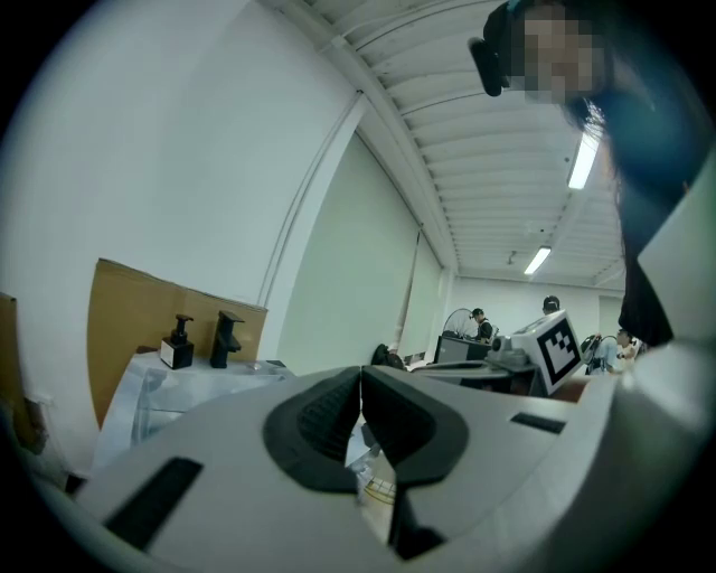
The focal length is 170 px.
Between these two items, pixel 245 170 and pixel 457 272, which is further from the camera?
pixel 457 272

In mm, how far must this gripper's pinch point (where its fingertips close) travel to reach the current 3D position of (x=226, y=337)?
479

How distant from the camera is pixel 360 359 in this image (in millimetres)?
1513

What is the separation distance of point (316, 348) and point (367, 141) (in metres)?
1.752

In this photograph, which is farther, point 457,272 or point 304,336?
point 457,272

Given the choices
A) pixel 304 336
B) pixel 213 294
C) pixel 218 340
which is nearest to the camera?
pixel 218 340

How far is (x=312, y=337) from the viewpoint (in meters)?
1.025

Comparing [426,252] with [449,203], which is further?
[426,252]

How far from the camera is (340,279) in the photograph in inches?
46.73

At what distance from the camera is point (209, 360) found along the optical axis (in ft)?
1.286

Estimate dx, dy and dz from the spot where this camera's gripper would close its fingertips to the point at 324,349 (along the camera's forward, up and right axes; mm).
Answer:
(1012, -409, -238)

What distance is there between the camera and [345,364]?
1330 mm

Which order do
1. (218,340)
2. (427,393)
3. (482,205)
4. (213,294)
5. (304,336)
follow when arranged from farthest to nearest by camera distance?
1. (482,205)
2. (304,336)
3. (213,294)
4. (218,340)
5. (427,393)

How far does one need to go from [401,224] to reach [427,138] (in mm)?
985

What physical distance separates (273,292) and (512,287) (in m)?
4.723

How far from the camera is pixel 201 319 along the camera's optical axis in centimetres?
41.5

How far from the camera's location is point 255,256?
0.579 meters

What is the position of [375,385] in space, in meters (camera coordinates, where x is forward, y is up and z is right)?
(0.092, -0.061, 0.010)

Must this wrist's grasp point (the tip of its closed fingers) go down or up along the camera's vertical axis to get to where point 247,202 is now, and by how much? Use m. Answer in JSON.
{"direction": "up", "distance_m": 0.359}

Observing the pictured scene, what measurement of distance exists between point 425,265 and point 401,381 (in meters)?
2.817

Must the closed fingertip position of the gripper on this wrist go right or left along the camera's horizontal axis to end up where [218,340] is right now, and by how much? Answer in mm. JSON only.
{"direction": "left", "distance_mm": 409}

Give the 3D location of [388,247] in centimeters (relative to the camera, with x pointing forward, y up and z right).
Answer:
(169.9, 37.1, 31.9)

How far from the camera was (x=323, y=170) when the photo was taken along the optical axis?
0.747 metres

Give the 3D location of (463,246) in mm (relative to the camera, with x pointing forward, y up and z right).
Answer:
(3047, 751, 2143)

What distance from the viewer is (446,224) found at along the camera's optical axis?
2537 millimetres

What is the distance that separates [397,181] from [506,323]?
3.754 metres

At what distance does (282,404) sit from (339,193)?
4.078 ft
